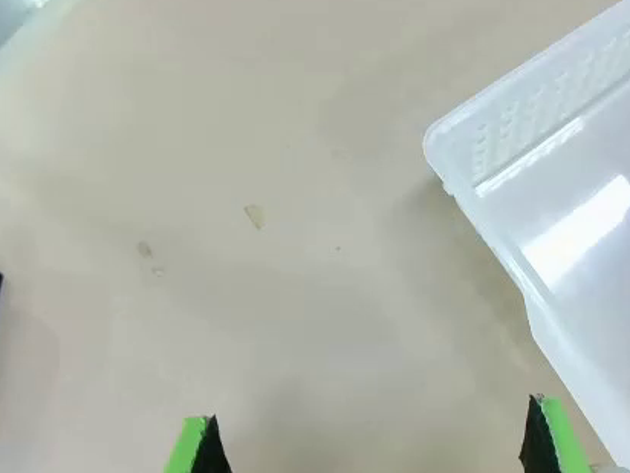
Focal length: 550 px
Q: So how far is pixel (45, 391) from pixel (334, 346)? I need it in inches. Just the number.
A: 6.5
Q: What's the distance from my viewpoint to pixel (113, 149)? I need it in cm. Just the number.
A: 28.8
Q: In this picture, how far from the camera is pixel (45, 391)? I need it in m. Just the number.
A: 0.273
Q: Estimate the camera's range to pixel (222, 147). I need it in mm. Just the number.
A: 273
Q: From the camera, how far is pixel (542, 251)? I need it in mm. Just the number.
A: 230
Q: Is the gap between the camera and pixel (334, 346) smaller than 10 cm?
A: no
